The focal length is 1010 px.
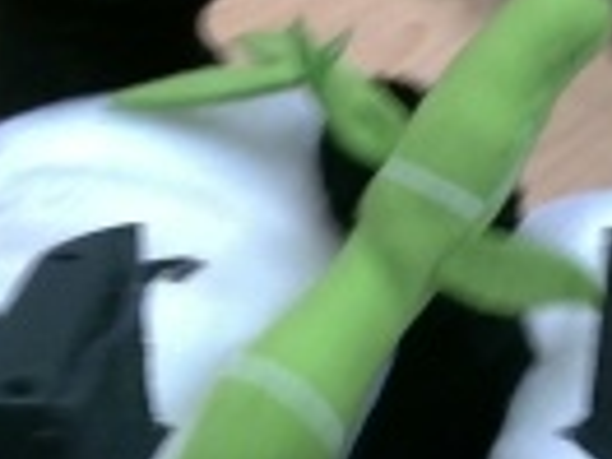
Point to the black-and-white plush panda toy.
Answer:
(266, 201)

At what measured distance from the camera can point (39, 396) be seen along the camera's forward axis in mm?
72

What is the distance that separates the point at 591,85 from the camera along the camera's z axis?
381 millimetres

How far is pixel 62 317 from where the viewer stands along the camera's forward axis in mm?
84

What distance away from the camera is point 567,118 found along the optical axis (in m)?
0.366

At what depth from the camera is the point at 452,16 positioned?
392 mm

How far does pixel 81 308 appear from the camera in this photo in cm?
8.5
